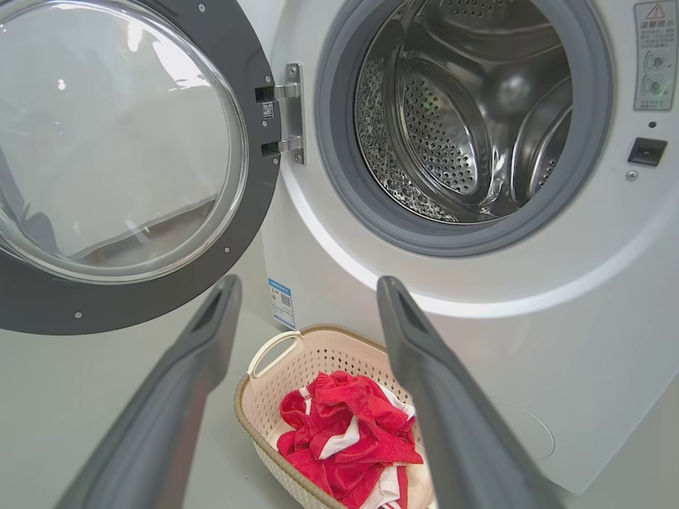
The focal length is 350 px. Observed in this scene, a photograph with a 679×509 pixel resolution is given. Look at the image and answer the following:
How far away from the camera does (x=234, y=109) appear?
417mm

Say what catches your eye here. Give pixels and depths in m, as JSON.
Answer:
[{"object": "metal hinge", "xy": [288, 113], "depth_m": 0.497}]

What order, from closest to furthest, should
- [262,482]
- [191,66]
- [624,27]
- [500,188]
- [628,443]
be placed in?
[624,27], [191,66], [262,482], [628,443], [500,188]

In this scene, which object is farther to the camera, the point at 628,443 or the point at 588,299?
the point at 628,443

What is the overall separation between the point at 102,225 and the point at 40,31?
173 mm

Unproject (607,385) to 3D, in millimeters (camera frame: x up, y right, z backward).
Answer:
(-138, 280, -384)

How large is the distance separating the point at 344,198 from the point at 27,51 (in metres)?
0.374

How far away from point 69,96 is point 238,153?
0.619 feet

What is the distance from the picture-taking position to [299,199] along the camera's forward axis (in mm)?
559

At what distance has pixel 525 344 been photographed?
418mm

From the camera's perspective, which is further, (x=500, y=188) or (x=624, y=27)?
(x=500, y=188)

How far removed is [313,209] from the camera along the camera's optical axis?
1.831ft

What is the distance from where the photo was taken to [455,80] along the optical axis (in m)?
0.734

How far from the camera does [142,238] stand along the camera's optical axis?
37.8cm

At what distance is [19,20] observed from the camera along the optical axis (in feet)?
0.827

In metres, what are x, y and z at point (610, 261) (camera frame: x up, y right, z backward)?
(-0.007, 0.251, -0.352)

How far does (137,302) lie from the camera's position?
0.397 m

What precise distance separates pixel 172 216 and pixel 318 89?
0.250 meters
